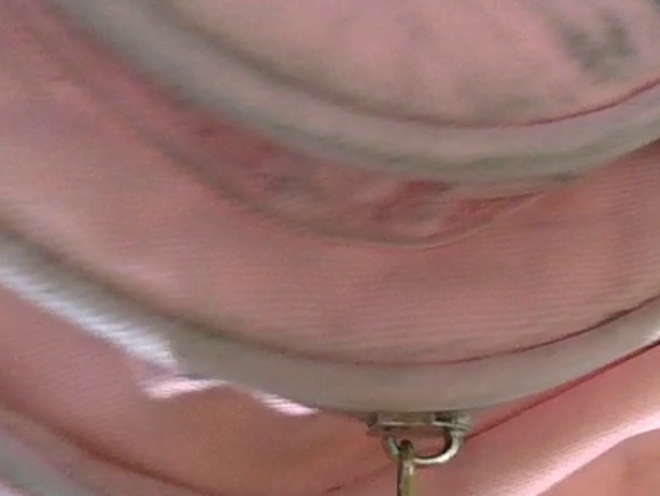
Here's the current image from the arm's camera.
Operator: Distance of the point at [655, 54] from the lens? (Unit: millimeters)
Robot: 92
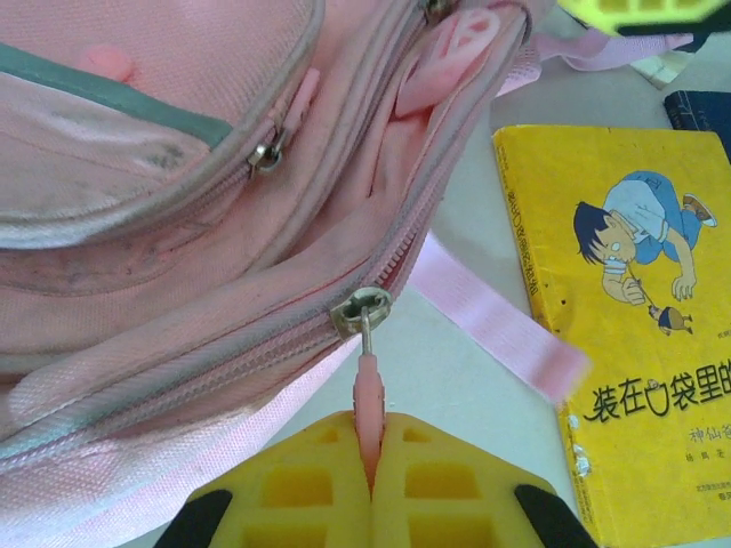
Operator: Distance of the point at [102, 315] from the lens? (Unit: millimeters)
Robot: 141
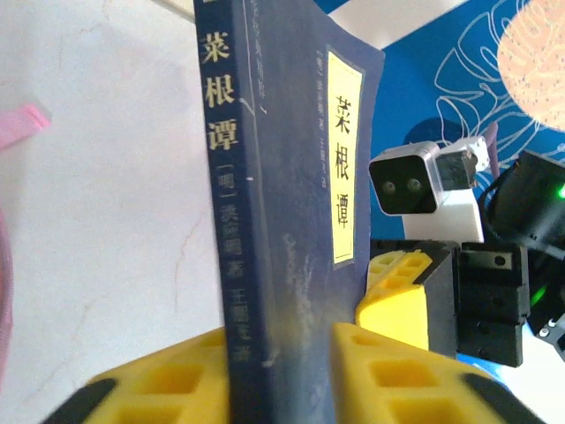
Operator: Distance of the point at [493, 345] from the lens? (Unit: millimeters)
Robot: 194
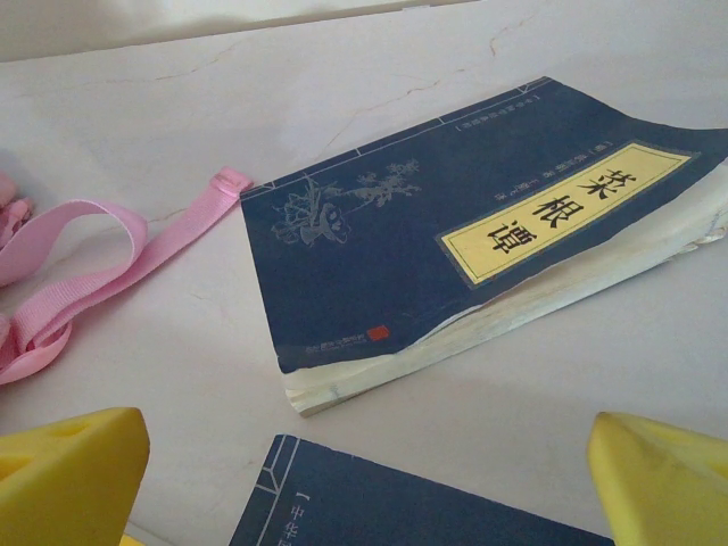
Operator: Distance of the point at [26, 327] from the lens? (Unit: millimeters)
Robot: 199
